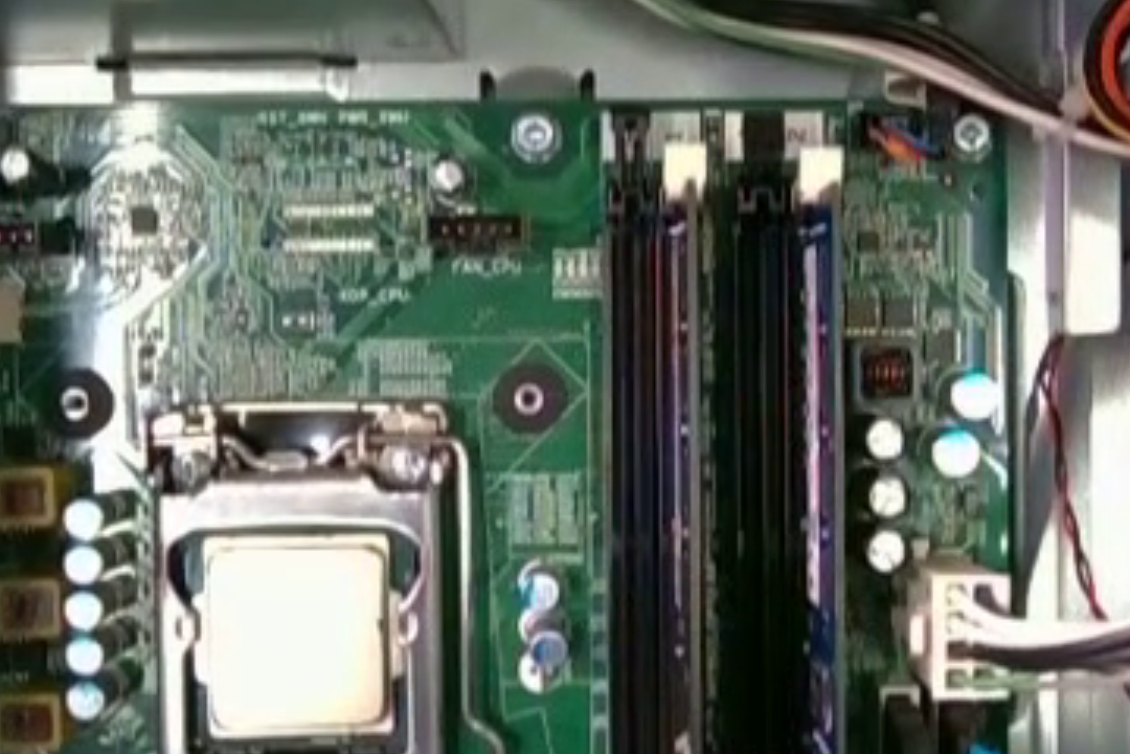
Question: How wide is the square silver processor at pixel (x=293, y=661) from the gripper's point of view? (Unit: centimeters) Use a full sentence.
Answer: The true width of the square silver processor at pixel (x=293, y=661) is 3.1 cm.

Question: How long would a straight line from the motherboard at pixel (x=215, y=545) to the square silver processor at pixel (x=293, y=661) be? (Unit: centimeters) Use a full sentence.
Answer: The straight-line distance between the motherboard at pixel (x=215, y=545) and the square silver processor at pixel (x=293, y=661) is 2.3 cm.

